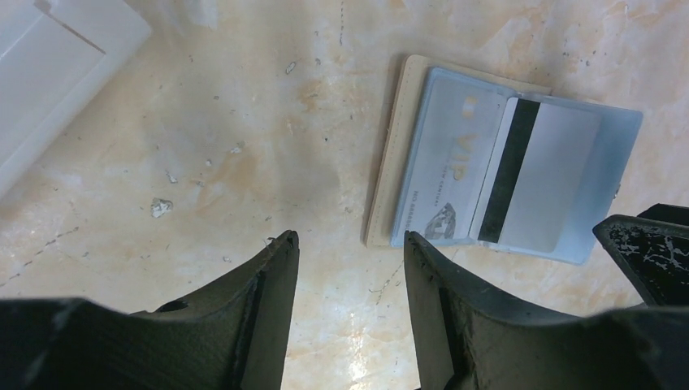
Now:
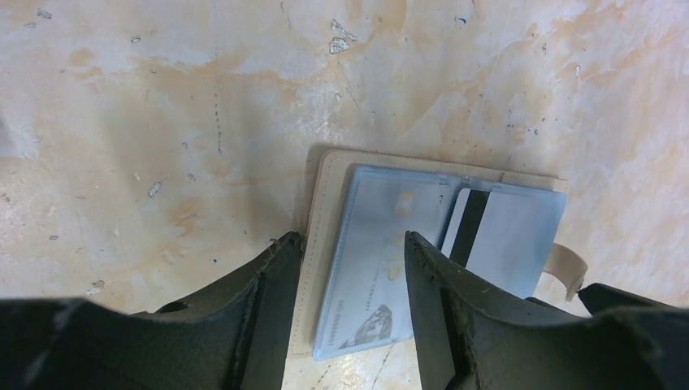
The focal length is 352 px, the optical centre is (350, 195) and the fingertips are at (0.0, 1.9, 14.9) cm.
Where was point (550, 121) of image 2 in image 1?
[600, 54]
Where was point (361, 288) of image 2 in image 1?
[432, 183]
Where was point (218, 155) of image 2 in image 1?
[339, 46]
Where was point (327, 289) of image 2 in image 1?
[405, 176]
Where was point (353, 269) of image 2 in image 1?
[426, 162]
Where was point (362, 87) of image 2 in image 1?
[450, 2]
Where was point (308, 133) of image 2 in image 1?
[406, 36]
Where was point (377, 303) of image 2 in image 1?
[444, 200]
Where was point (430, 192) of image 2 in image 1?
[489, 99]
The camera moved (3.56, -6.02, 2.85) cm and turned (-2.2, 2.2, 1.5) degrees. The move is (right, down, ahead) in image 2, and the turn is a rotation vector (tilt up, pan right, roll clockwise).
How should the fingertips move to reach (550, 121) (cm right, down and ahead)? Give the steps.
Match in image 1: (600, 54)
Lens distortion: small
Corrected for the turn = (600, 54) rotated by (2.2, -2.2, -1.5) degrees = (580, 36)
Disparity in y = 36 - 121 = -85 px
Pixels from centre = 36 - 195 = -159 px
Depth = (focal length · move down - pixels from centre · move ahead) / disparity = (352 · (-6.02) - (-159) · 2.85) / (-85) = (-2119.04 - (-453.15)) / (-85) = -1665.89 / (-85) = 19.6 cm
Right of the camera ≈ 11.3 cm
Down from the camera ≈ -4.1 cm
Offset = (right, down, depth) - fingertips = (11.3, -4.1, 19.6) - (0.0, 1.9, 14.9) = (11.3, -6.0, 4.7) cm
Between the fingers? no
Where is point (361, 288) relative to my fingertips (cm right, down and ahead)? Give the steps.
Match in image 1: (432, 183)
Lens distortion: small
Corrected for the turn = (432, 183) rotated by (2.2, -2.2, -1.5) degrees = (418, 168)
Disparity in y = 168 - 288 = -120 px
Pixels from centre = 168 - 195 = -27 px
Depth = (focal length · move down - pixels from centre · move ahead) / disparity = (352 · (-6.02) - (-27) · 2.85) / (-120) = (-2119.04 - (-76.95)) / (-120) = -2042.09 / (-120) = 17.0 cm
Right of the camera = (x - centre x) · depth / focal length = (361 - 350) · 17.0 / 352 = 0.5 cm
Down from the camera = (y - centre y) · depth / focal length = (288 - 195) · 17.0 / 352 = 4.5 cm
Offset = (right, down, depth) - fingertips = (0.5, 4.5, 17.0) - (0.0, 1.9, 14.9) = (0.5, 2.6, 2.1) cm
Between the fingers? no
